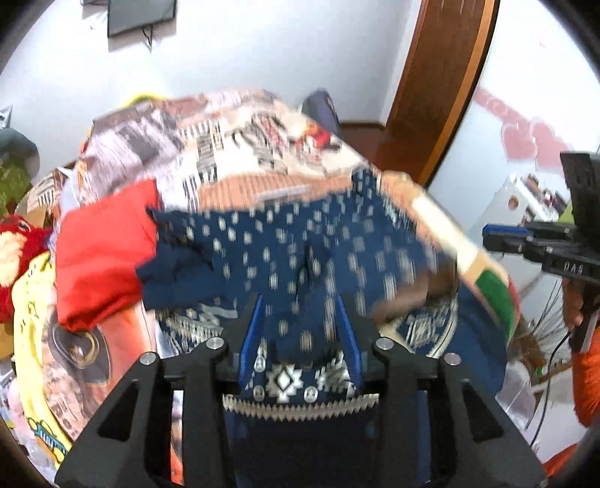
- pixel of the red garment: (105, 255)
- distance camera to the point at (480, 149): 82.6 centimeters.
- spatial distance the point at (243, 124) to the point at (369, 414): 67.3 centimeters.
